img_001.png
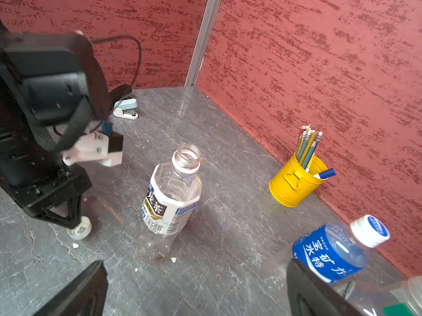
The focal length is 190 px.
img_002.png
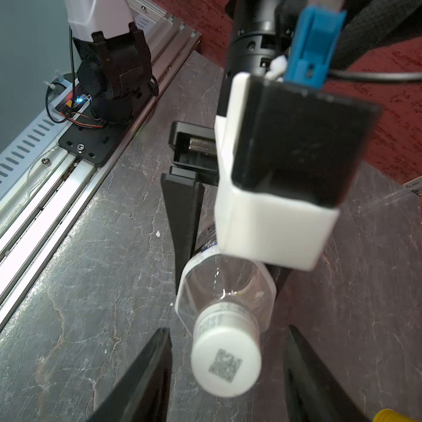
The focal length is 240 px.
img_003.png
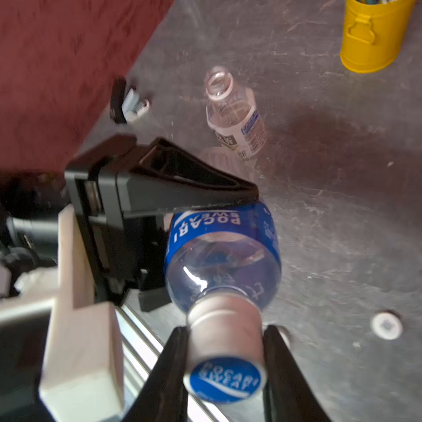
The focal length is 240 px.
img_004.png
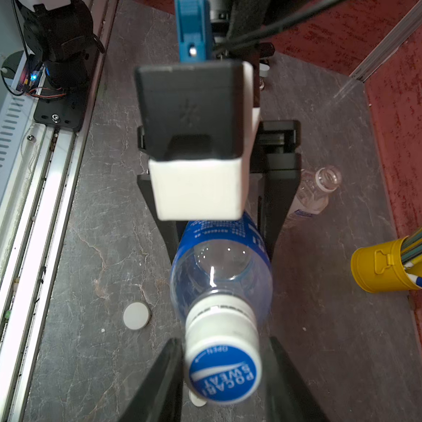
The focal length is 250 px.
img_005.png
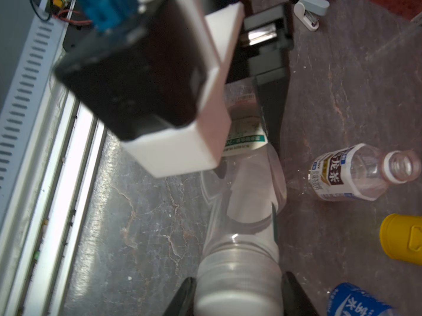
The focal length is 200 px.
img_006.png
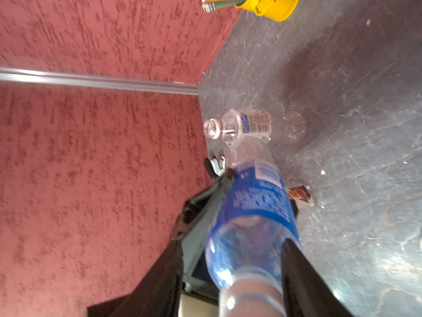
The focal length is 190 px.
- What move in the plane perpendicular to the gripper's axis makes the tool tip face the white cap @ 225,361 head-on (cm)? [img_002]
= left 0.0; down 0.5
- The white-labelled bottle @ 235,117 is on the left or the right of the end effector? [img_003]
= right
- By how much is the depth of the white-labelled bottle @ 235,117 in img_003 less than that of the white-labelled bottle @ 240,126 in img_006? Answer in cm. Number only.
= 4.2
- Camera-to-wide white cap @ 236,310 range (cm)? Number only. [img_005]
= 7.8
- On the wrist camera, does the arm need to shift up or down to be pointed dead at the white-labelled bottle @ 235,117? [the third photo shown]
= up
